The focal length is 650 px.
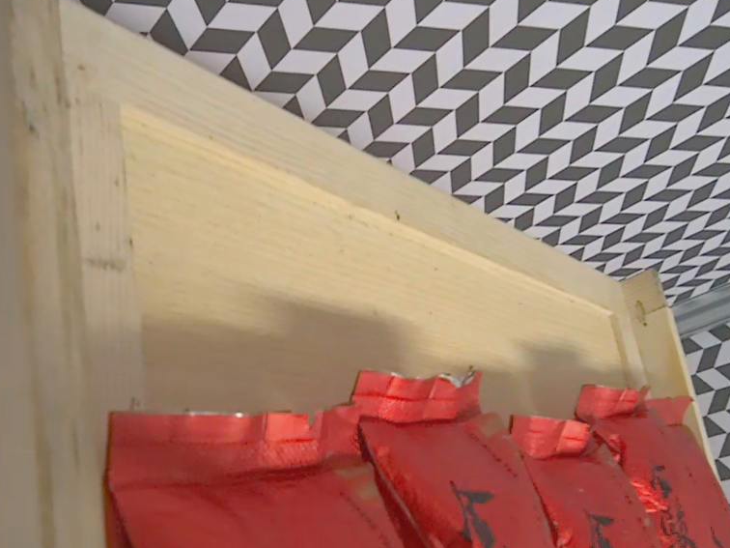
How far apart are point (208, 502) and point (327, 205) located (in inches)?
4.31

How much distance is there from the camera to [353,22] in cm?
43.0

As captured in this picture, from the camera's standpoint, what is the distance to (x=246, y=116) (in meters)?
0.17

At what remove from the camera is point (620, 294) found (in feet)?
1.17

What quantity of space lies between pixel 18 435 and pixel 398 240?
14.6cm

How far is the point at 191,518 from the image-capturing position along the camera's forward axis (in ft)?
0.28

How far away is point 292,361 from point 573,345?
17.4 cm

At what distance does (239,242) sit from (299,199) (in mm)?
30

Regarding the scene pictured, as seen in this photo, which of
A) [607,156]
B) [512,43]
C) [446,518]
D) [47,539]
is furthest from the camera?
[607,156]

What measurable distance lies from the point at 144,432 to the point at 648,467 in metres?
0.20

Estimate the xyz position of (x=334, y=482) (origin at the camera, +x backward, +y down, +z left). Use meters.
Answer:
(-0.109, 0.034, 0.005)

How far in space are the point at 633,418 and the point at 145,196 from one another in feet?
0.65

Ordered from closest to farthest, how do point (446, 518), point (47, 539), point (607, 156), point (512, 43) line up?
point (47, 539) → point (446, 518) → point (512, 43) → point (607, 156)

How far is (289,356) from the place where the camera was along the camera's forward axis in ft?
0.50

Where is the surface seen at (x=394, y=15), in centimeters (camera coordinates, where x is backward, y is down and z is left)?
(-43.3, -14.0, -1.4)

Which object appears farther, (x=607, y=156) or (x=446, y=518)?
(x=607, y=156)

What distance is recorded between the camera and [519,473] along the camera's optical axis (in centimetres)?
15.4

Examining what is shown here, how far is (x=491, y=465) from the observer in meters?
0.15

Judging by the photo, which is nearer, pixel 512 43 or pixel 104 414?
pixel 104 414

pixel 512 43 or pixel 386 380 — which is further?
pixel 512 43

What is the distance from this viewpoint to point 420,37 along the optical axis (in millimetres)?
450

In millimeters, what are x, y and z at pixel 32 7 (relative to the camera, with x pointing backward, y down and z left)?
(-105, -38, 53)

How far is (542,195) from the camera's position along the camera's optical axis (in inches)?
24.36
